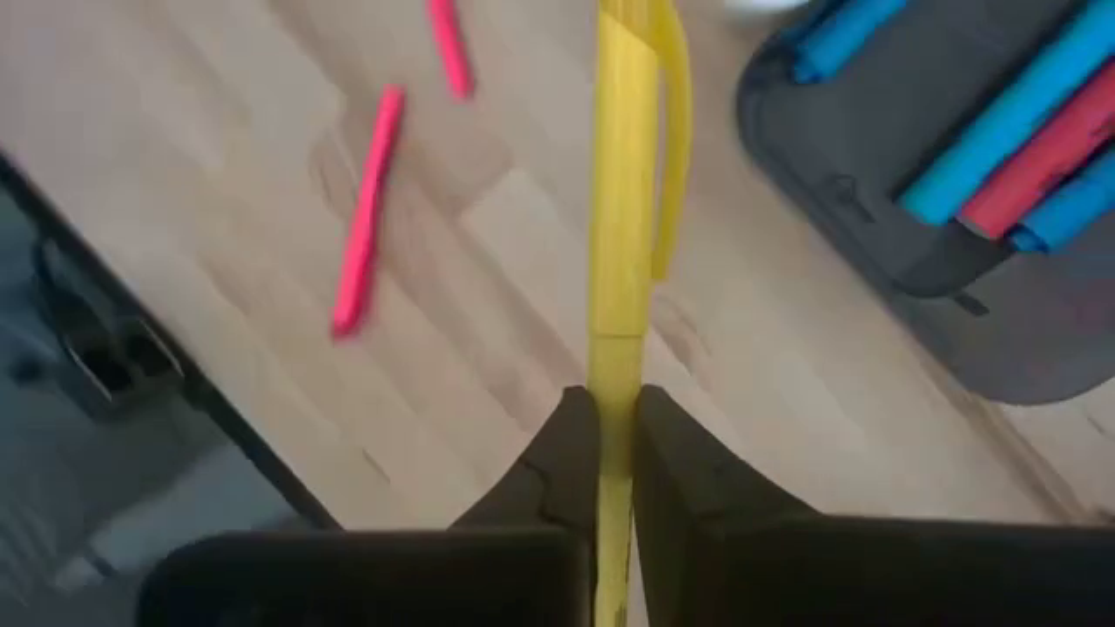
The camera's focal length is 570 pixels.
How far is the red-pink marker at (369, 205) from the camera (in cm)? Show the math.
True size ≈ 13.0 cm
Edge pixels: (345, 335), (392, 86)
Size in the image = √((392 − 345)² + (335 − 86)²) = 253 px
Depth = focal length × true size / size in the image = 570 × 13.0 / 253 = 29.3 cm
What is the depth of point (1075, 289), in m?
0.226
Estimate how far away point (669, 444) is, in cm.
7.9
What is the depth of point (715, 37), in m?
0.233
